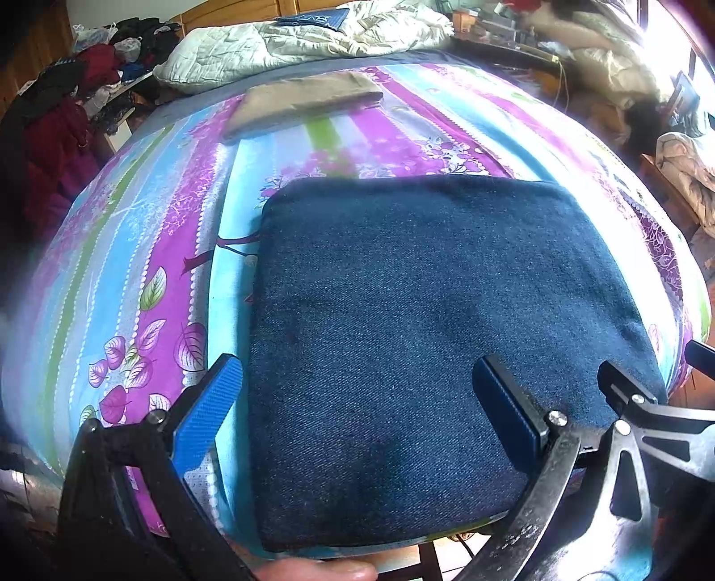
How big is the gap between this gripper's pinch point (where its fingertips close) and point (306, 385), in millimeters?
31

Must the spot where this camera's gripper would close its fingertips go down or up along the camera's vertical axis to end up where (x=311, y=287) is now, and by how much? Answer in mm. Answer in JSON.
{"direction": "up", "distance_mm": 34}

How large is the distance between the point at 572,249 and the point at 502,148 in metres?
0.221

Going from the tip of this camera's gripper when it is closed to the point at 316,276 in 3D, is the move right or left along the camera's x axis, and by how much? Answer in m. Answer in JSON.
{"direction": "left", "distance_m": 0.024}

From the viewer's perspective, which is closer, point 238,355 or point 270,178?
point 238,355

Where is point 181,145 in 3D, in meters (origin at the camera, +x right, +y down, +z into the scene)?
(-0.365, -0.299, 0.442)

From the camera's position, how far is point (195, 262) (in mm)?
235

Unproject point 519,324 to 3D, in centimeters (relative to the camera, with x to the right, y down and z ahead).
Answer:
(9.7, 2.2, 14.2)

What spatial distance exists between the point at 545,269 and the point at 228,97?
2.885 feet

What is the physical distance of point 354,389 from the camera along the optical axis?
13.5 cm

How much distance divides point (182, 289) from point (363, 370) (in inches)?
7.22

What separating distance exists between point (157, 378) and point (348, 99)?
46.1 cm

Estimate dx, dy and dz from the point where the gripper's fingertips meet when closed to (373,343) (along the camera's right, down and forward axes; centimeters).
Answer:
(1.0, -0.4, 1.9)

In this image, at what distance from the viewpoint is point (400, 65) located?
24.92 inches

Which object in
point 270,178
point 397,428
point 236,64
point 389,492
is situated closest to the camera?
point 389,492

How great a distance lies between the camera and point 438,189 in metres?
0.200

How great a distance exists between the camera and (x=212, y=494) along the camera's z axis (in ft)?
0.381

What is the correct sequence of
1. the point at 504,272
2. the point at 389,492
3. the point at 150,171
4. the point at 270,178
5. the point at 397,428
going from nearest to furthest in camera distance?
1. the point at 389,492
2. the point at 397,428
3. the point at 504,272
4. the point at 270,178
5. the point at 150,171

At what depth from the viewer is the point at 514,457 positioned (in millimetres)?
63

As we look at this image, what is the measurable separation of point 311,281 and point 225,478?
136mm

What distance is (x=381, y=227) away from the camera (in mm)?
189

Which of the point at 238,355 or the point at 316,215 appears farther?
the point at 316,215

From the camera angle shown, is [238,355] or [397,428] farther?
[238,355]

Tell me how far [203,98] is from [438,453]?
3.657 ft

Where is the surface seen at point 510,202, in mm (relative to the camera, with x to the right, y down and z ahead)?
(122, -67, 186)

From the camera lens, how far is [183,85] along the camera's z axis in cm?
76.1

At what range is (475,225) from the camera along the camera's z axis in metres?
0.181
